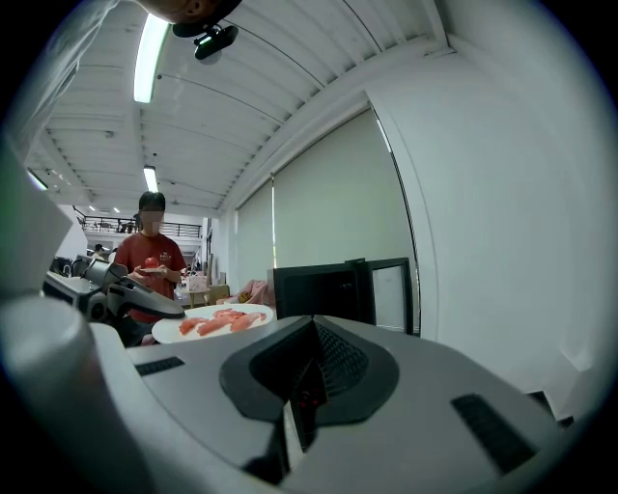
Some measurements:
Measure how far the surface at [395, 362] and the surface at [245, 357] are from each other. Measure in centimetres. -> 6.3 cm
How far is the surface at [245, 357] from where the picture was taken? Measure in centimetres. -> 5.1 cm
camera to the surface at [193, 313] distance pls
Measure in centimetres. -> 17.7 cm
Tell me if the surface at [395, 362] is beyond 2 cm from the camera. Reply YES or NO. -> YES
